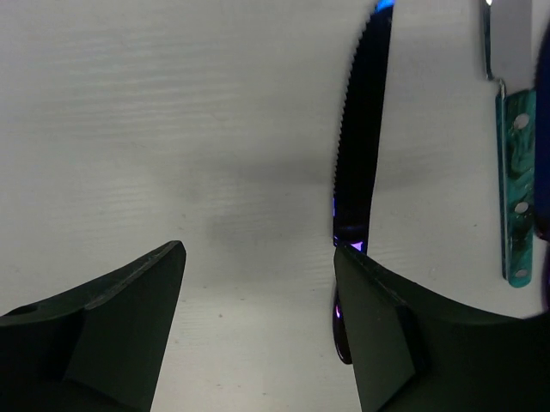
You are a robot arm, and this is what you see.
After a vertical flip (top swapped with bottom), which half of the image would the teal-handled knife at x=515, y=189 be in, right or left?
(1) right (2) left

1

Going by the picture, should the dark blue knife at x=362, y=146 be shifted right or left to make it more off-centre?
(1) left (2) right

2

I want a half-size crop that excludes the teal-handled knife at x=515, y=189. Which half do I discard, right or left?
(1) left (2) right

2

